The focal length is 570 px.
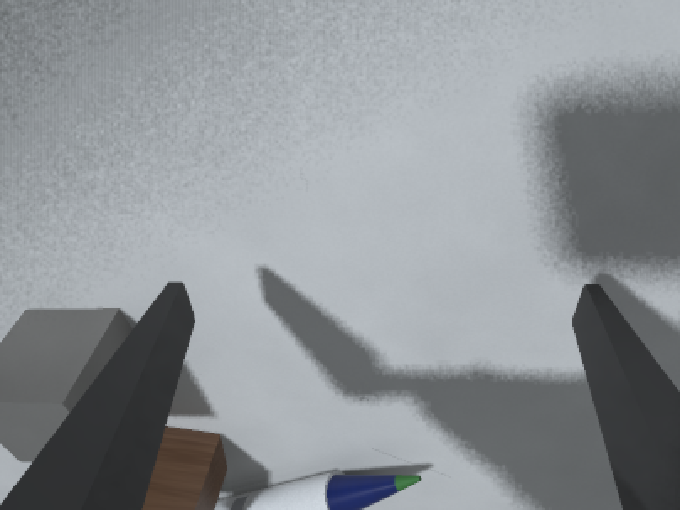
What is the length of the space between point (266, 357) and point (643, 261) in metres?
0.115

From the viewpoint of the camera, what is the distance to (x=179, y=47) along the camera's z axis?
116mm

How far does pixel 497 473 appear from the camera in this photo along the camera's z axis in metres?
0.217

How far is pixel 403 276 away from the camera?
15.2 cm

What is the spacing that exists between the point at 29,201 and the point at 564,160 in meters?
0.135

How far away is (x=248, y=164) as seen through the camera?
134 millimetres

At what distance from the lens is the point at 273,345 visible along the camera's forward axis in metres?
0.182

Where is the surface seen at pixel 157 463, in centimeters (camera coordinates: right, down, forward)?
(-6.6, 7.6, 21.7)

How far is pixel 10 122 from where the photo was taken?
136 mm

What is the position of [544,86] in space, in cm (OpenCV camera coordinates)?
(4.1, -3.3, 10.8)

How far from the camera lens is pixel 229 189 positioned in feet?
0.459

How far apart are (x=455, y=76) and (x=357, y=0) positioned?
0.079ft

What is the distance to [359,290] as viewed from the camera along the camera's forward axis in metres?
0.158
